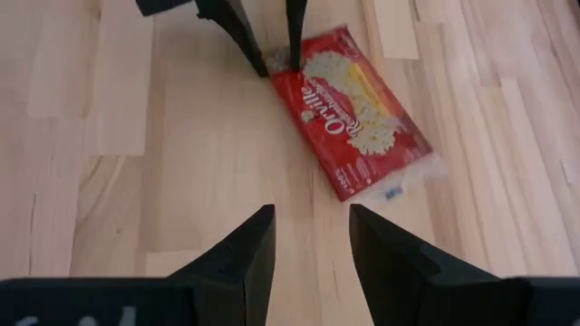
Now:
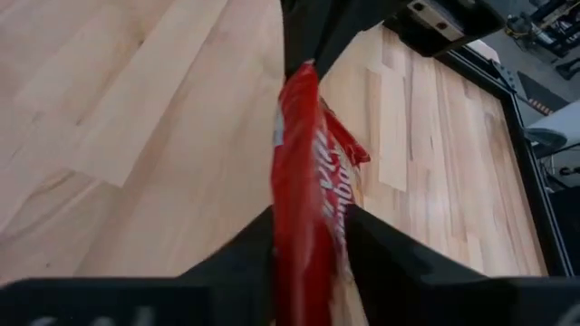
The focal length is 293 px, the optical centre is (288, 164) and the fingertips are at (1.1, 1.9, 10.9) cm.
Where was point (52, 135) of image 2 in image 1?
[70, 133]
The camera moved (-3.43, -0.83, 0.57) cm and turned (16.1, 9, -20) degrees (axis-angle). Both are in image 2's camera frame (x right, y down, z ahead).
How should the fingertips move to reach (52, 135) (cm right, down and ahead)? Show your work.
Same point in image 1: (70, 133)
Lens distortion: small
Without the rotation = (70, 133) rotated by (-16.1, -9, 20) degrees = (10, 126)
Shift in x = 10 - 52 = -42 px
Pixels from centre = 10 - 288 = -278 px
Depth = (focal length · move right - pixels from centre · move ahead) / shift = (293 · (-3.43) - (-278) · 0.57) / (-42) = (-1004.99 - (-158.46)) / (-42) = -846.53 / (-42) = 20.2 cm
Right of the camera ≈ -16.6 cm
Down from the camera ≈ -2.0 cm
Offset = (right, down, depth) - fingertips = (-16.6, -2.0, 20.2) - (1.1, 1.9, 10.9) = (-17.7, -3.9, 9.3) cm
If I closed now, would that point be between the fingertips? no
